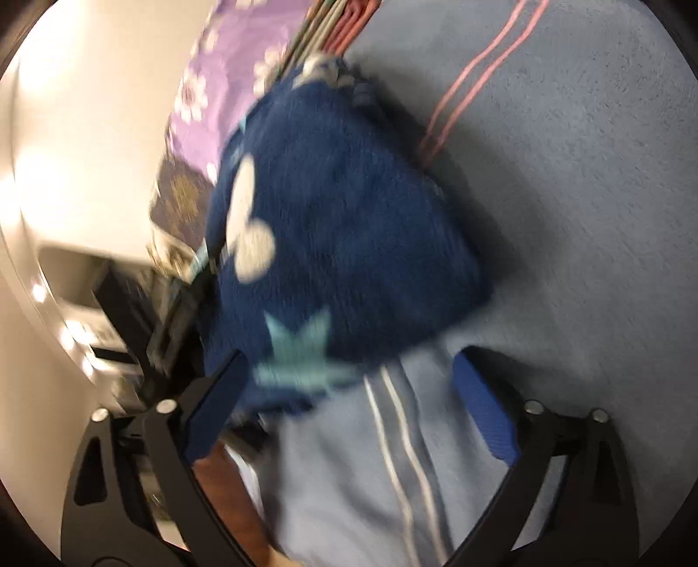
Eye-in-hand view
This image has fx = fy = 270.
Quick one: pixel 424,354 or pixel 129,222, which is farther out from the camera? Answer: pixel 129,222
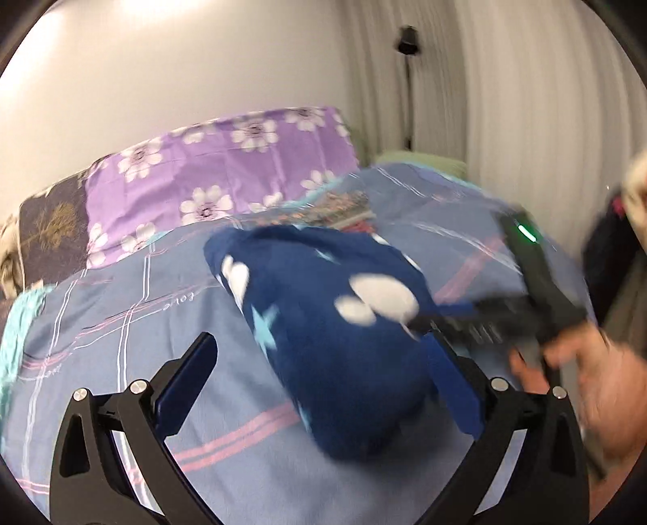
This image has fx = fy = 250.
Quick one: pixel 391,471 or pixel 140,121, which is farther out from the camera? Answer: pixel 140,121
